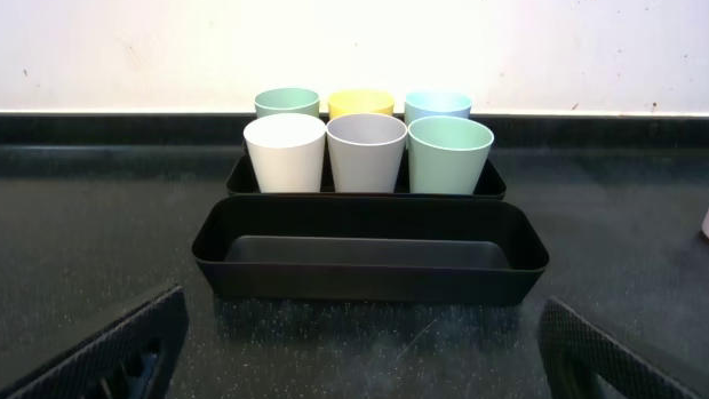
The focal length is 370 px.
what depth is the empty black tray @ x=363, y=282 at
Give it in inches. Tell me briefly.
Somewhere near 10.9 in.
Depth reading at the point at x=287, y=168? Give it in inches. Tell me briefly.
Roughly 13.5 in.
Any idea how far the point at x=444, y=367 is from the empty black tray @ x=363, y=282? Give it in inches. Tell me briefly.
It comes to 3.1 in.
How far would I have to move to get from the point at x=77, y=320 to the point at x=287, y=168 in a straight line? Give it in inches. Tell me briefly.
Straight line: 8.0 in.
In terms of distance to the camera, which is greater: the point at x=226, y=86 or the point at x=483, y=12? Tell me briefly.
The point at x=226, y=86 is farther.
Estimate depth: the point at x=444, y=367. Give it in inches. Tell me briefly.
It's roughly 9.6 in from the lens.
